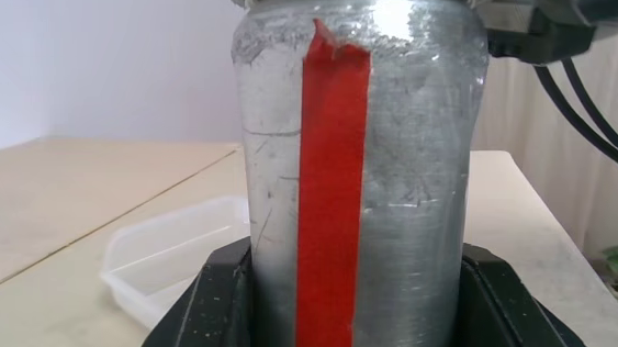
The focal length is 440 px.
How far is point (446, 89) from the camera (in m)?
0.063
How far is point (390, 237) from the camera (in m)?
0.065
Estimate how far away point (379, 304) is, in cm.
6.8
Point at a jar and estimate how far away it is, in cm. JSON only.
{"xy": [351, 213], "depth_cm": 6.4}
